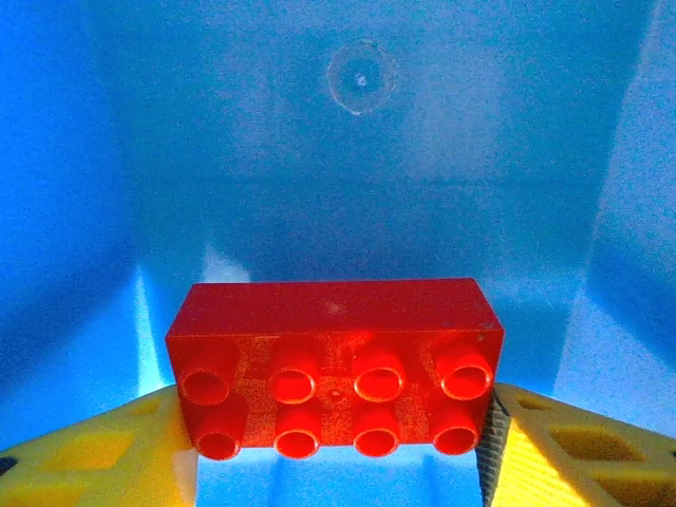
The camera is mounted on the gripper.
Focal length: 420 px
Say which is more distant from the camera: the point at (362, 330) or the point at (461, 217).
The point at (461, 217)
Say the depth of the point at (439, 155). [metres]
0.103 meters
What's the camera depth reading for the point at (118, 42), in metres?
0.096 meters
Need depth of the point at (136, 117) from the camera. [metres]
0.102 meters
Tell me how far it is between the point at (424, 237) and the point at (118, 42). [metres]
0.088 meters
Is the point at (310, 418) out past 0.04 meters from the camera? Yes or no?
Yes
